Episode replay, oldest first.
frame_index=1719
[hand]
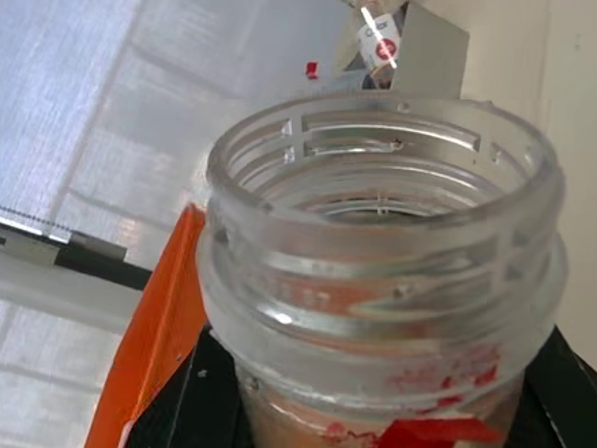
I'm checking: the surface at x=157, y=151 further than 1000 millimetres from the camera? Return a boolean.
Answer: False
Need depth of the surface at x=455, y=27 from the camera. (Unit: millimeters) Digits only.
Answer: 399
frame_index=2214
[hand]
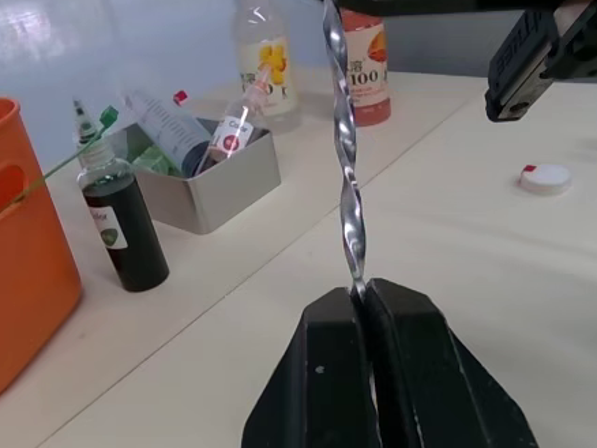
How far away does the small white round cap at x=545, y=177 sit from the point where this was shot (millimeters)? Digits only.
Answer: 431
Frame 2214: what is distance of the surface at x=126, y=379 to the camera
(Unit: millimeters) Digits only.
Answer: 339
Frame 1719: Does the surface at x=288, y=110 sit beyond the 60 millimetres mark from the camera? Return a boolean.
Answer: True
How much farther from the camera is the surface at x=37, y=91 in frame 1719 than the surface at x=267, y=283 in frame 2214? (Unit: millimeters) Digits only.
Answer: 314
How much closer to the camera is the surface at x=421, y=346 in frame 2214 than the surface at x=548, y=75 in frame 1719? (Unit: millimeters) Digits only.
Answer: 230
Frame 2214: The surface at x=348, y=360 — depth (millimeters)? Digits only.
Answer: 65
